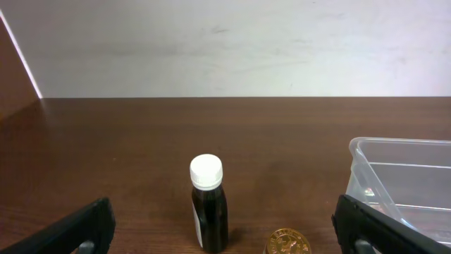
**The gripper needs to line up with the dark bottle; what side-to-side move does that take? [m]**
0.015 m to the left

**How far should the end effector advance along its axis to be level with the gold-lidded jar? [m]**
0.068 m

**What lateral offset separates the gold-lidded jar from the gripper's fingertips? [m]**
0.056 m to the right

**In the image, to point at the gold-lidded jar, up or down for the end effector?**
down

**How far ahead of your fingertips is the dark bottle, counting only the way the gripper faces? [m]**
0.089 m

